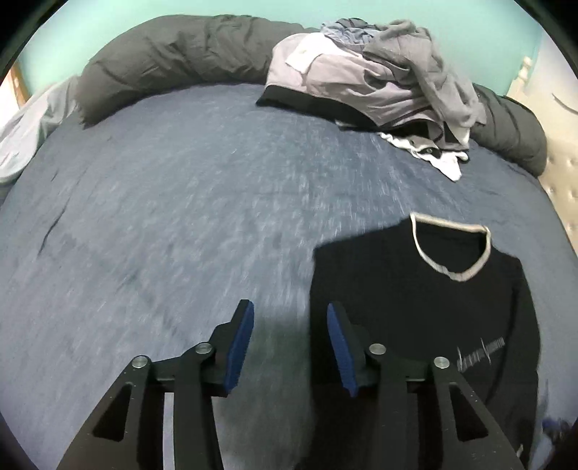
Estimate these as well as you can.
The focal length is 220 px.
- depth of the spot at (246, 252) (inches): 8.5
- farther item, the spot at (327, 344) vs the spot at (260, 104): spot at (260, 104)
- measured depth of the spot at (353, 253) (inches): 8.6
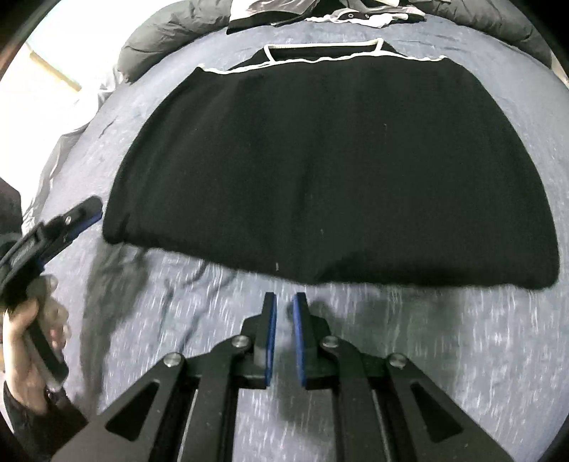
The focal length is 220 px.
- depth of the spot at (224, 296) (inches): 6.3
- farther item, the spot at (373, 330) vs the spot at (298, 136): spot at (298, 136)
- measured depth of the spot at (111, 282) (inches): 8.0
